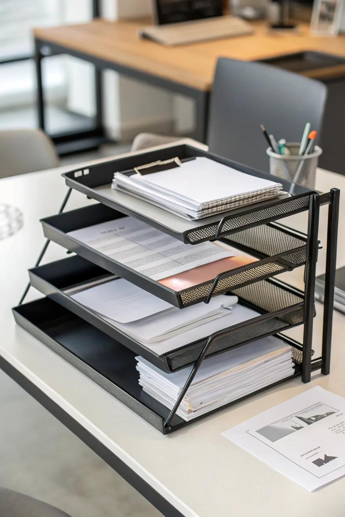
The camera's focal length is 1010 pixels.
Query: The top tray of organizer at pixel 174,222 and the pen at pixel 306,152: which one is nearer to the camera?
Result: top tray of organizer
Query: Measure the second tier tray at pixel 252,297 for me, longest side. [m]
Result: 0.35
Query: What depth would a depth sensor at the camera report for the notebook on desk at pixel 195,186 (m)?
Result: 1.25
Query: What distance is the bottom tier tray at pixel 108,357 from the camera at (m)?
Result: 1.34
